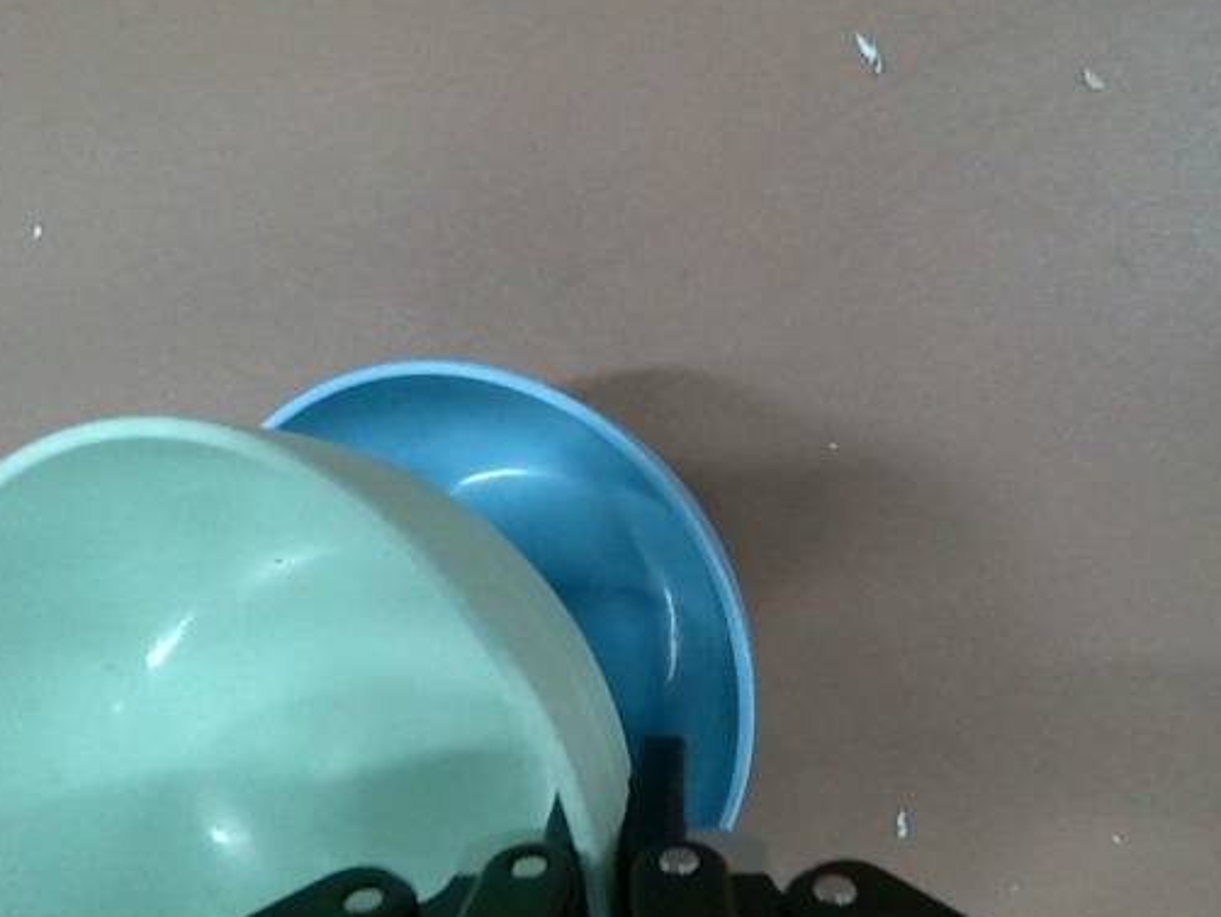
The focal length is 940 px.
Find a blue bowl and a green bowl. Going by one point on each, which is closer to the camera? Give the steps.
Blue bowl: pixel (599, 555), depth: about 22.1 cm
Green bowl: pixel (224, 687), depth: about 18.6 cm
Comparison: 18.6 < 22.1
Closer: green bowl
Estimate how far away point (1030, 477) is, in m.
0.211
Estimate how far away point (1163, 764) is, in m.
0.207
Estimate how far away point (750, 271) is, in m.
0.223
